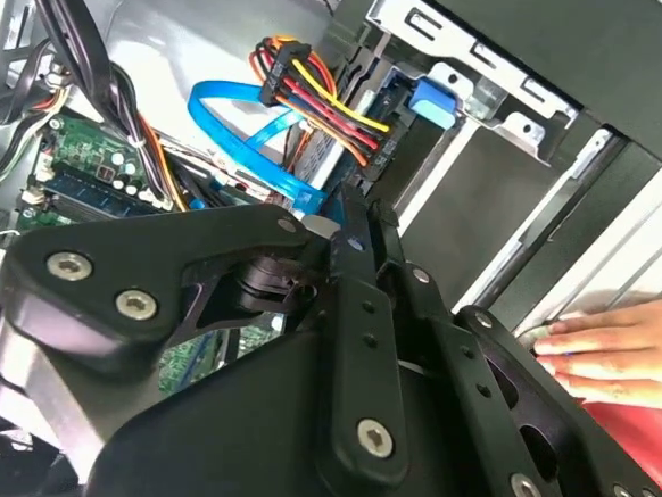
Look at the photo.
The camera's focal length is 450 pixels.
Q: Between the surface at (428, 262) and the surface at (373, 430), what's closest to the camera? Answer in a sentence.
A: Pretty sure it's the surface at (373, 430).
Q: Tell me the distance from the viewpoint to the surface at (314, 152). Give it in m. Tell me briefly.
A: Roughly 0.220 metres.
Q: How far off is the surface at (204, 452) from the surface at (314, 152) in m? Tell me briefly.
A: approx 0.178 metres
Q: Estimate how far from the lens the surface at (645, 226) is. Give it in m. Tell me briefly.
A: Maybe 0.382 metres.
